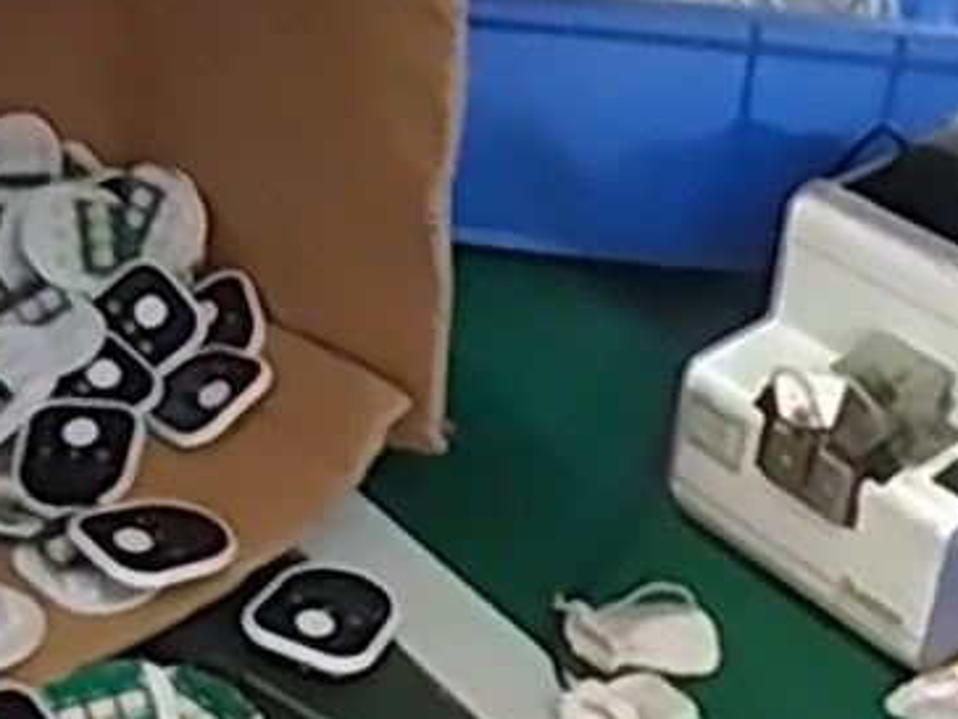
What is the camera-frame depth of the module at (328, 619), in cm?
64.2
